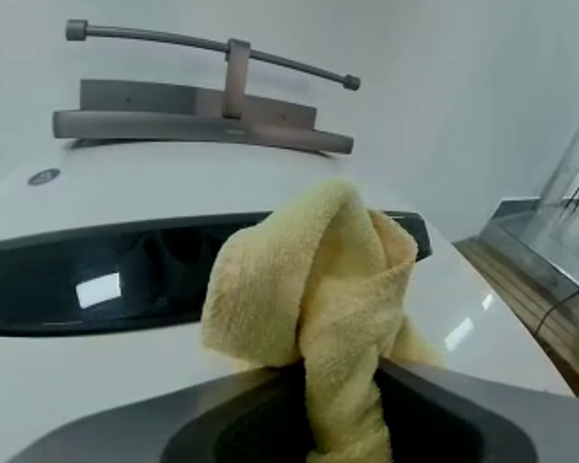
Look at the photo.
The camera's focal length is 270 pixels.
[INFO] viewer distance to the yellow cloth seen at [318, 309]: 0.085 m
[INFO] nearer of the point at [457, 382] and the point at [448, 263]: The point at [457, 382]
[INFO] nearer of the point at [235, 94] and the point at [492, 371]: The point at [492, 371]
